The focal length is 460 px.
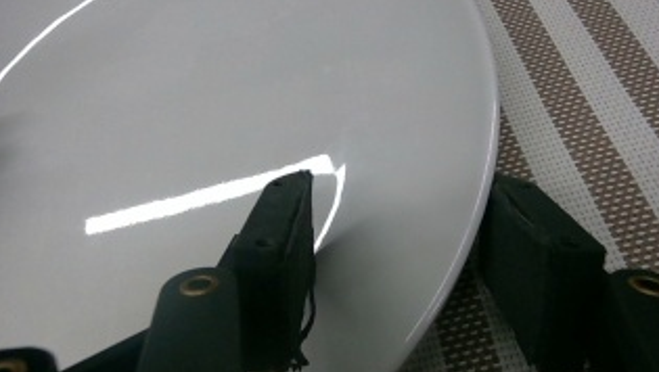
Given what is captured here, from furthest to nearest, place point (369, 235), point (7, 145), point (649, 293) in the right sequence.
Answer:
1. point (7, 145)
2. point (369, 235)
3. point (649, 293)

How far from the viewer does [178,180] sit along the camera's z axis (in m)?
0.127

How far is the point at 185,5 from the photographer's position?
0.578ft

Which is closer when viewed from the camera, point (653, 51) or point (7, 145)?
point (653, 51)

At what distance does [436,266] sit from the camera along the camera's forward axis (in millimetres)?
81

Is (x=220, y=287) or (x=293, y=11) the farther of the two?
(x=293, y=11)

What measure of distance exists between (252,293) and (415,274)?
0.101 feet

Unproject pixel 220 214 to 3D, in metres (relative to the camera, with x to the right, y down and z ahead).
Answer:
(-0.027, 0.007, 0.115)

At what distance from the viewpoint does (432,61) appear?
10.9 centimetres

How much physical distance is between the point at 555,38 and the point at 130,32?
0.152 meters

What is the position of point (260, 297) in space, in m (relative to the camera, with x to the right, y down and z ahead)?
(-0.010, 0.017, 0.069)

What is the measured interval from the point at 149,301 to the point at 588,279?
0.288ft

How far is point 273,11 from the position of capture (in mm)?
164

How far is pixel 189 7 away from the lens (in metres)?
0.175

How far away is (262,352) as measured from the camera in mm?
71

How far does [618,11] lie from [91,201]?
168 mm

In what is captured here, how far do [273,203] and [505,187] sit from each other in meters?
0.044

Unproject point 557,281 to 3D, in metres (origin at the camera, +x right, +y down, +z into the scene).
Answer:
(0.034, 0.014, 0.065)

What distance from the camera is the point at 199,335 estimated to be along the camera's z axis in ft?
0.186

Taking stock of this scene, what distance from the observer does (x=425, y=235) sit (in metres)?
0.087

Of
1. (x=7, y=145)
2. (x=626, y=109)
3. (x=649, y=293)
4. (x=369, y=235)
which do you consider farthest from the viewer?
(x=7, y=145)

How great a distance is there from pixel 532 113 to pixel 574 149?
1.6 centimetres

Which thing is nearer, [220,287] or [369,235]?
[220,287]
